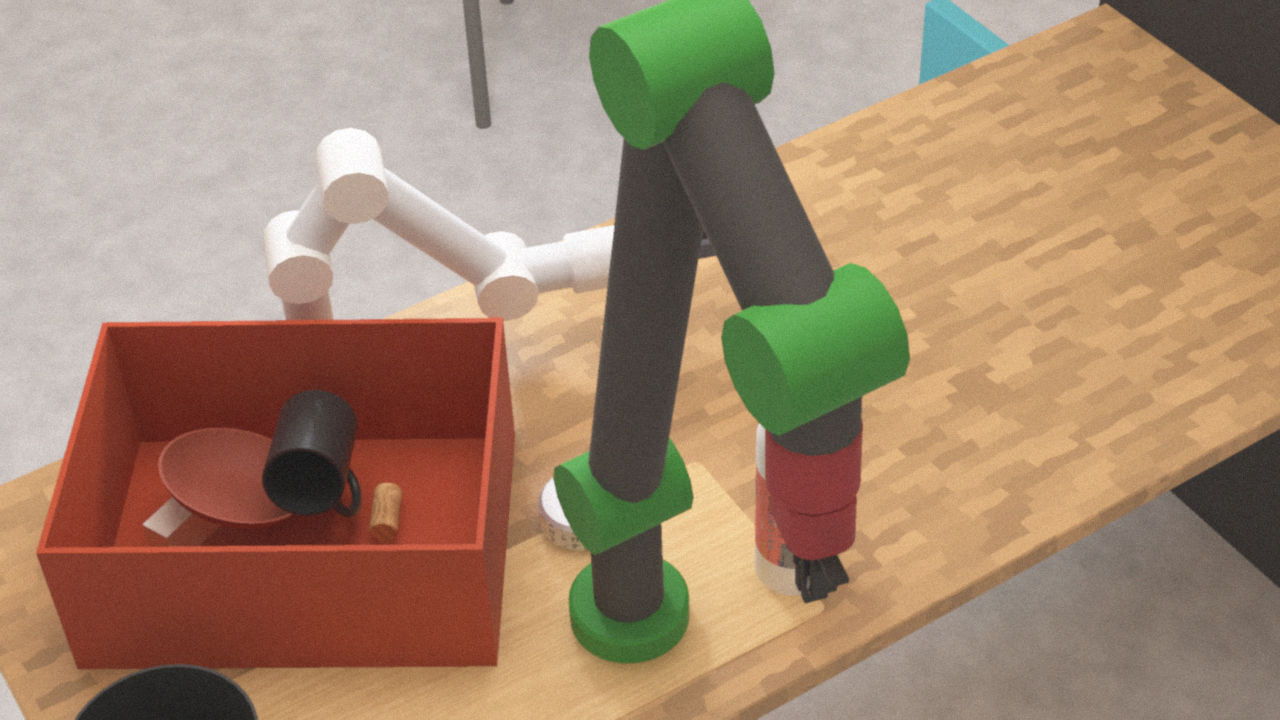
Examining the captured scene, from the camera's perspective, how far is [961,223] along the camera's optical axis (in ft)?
7.893

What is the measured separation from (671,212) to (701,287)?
2.745 feet

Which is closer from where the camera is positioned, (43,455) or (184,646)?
(184,646)

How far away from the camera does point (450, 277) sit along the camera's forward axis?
340.6cm

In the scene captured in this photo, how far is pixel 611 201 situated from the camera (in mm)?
3531

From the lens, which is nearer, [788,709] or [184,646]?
[184,646]

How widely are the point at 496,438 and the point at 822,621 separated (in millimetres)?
358

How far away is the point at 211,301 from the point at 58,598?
1.516m

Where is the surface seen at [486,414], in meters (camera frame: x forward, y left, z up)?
(2.153, 0.158, -0.056)

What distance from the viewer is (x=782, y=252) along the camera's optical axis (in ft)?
4.550

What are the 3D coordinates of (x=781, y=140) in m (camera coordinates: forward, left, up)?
(3.636, -0.247, 0.383)

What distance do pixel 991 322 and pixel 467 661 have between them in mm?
714

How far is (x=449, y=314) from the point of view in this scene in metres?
2.321

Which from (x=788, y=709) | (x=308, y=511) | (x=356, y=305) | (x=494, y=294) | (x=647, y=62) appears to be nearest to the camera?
(x=647, y=62)

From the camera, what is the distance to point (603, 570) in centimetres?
191.6

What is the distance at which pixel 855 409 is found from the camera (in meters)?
1.430

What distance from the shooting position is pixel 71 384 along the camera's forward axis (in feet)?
10.676
